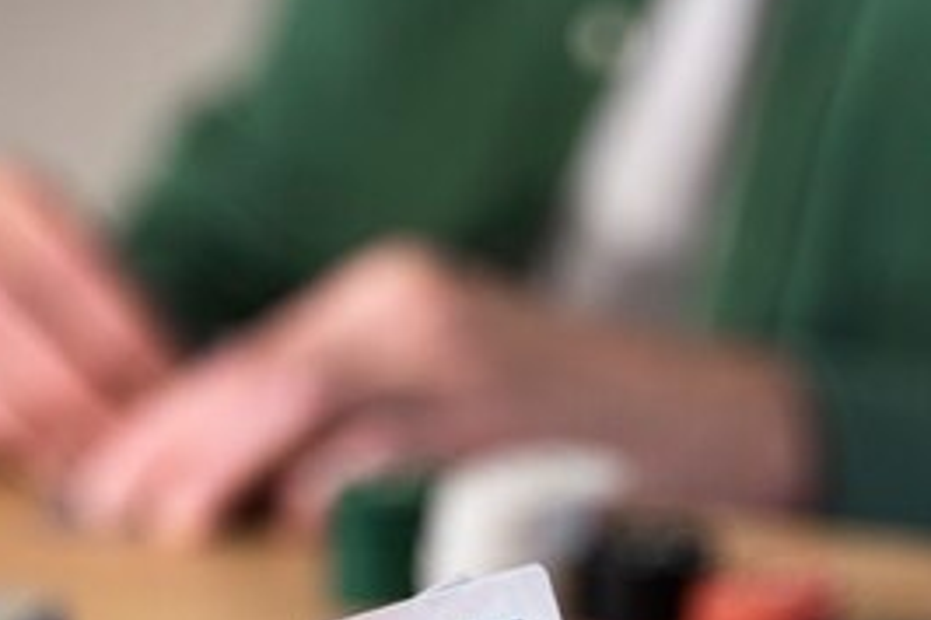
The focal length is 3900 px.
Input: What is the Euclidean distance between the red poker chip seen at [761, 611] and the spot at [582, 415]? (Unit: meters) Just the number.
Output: 0.18
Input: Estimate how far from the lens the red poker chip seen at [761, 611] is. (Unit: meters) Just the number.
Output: 1.05
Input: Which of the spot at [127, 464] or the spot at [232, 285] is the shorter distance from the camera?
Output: spot at [127, 464]
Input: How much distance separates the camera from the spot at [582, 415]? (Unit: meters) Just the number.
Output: 1.21
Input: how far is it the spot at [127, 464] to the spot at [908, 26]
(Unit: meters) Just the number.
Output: 0.35
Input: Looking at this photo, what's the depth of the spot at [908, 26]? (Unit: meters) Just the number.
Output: 1.35
